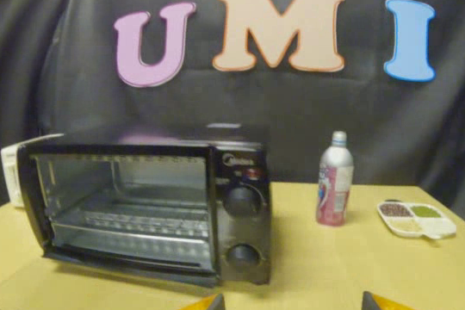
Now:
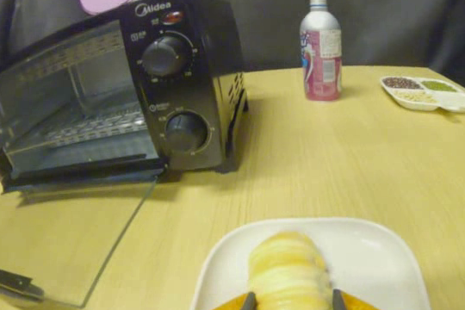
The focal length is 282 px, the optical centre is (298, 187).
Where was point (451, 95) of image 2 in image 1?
[435, 221]
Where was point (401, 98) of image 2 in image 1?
[394, 227]
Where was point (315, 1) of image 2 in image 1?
[337, 137]
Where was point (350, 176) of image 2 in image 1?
[354, 295]
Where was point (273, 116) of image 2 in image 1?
[292, 236]
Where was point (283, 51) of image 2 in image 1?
[298, 165]
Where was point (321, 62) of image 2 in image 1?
[334, 194]
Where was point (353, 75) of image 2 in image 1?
[356, 197]
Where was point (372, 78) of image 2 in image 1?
[371, 203]
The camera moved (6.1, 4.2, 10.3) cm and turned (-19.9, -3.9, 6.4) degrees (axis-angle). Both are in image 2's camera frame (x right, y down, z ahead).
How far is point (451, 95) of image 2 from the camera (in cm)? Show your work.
Match in image 1: (435, 221)
Lens distortion: too large to triangulate
Estimated depth: about 41.5 cm
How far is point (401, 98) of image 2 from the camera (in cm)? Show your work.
Match in image 1: (394, 227)
Lens distortion: too large to triangulate
Estimated depth: about 40.7 cm
